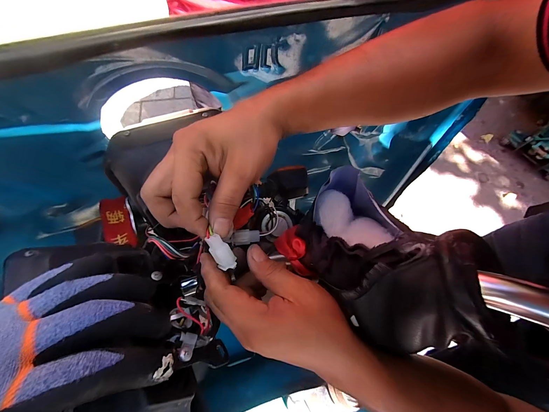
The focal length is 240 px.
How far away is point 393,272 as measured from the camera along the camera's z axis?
0.600 feet

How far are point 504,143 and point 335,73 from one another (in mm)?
1813

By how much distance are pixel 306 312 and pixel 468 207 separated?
153.2 cm

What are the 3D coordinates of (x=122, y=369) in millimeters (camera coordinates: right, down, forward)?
(-86, 92, 138)

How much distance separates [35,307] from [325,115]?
0.27 meters

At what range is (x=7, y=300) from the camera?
0.16 meters

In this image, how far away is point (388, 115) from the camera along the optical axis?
269 mm

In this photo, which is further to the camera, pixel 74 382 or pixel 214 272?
pixel 214 272

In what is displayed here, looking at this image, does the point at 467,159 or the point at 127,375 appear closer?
the point at 127,375

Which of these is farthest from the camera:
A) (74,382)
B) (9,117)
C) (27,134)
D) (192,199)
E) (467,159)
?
(467,159)

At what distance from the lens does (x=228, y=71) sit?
0.33 metres

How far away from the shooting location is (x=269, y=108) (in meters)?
0.22

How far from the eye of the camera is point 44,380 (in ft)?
0.39

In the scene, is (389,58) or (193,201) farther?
(389,58)

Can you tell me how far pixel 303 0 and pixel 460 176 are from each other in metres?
1.55

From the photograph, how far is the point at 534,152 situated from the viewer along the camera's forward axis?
4.430ft

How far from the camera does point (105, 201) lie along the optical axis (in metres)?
0.40

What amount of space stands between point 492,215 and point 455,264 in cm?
154.3

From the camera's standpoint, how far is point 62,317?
0.464ft

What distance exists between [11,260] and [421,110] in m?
0.42

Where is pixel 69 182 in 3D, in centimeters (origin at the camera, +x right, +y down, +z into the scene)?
(-35.2, -4.0, 42.0)

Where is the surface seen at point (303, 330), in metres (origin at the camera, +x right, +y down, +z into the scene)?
(0.023, 0.097, 0.190)

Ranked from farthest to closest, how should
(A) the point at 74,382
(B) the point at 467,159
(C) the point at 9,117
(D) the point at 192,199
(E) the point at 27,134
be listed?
1. (B) the point at 467,159
2. (E) the point at 27,134
3. (C) the point at 9,117
4. (D) the point at 192,199
5. (A) the point at 74,382
